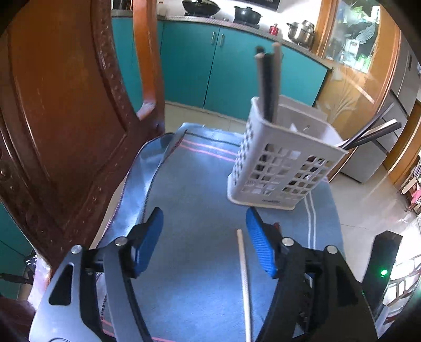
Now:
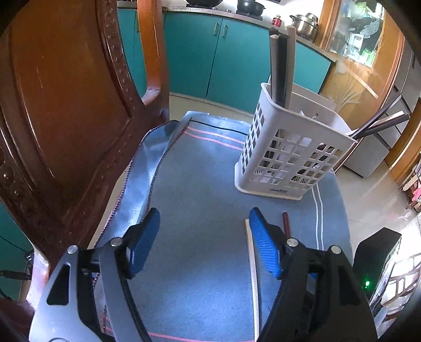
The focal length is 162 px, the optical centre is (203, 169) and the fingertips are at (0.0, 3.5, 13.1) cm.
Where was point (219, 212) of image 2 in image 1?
[212, 222]
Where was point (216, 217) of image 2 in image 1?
[209, 226]
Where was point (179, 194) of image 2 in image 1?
[174, 204]
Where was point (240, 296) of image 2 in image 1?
[232, 302]
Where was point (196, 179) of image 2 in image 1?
[191, 190]
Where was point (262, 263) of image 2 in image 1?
[258, 263]
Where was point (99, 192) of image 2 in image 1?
[97, 202]
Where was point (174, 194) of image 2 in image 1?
[170, 204]
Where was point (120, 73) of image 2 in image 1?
[116, 90]
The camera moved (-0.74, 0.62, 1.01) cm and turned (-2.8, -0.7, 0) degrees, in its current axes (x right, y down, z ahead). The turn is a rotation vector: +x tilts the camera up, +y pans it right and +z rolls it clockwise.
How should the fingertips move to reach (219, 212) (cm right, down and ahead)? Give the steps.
Same point in image 1: (212, 222)
Lens distortion: small
With the camera's turn undone = (212, 222) rotated by (2.8, 0.7, 0) degrees = (214, 213)
Disparity in x = 214 - 219 = -5 px, too small to triangulate
Estimated depth: about 22.2 cm
Right of the camera: about 2.3 cm
Down from the camera: about 6.1 cm
Offset = (right, down, depth) - fingertips = (2.3, 6.1, 22.2) - (0.0, 3.5, 13.1) = (2.3, 2.6, 9.1) cm
Between the fingers? no
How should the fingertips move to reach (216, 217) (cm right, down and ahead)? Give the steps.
Same point in image 1: (209, 226)
Lens distortion: small
With the camera's turn undone = (209, 226) rotated by (2.8, 0.7, 0) degrees = (211, 217)
Disparity in x = 211 - 216 = -5 px, too small to triangulate
Estimated depth: about 21.7 cm
Right of the camera: about 1.8 cm
Down from the camera: about 6.6 cm
Offset = (right, down, depth) - fingertips = (1.8, 6.6, 21.7) - (0.0, 3.5, 13.1) = (1.8, 3.1, 8.6) cm
Between the fingers? no
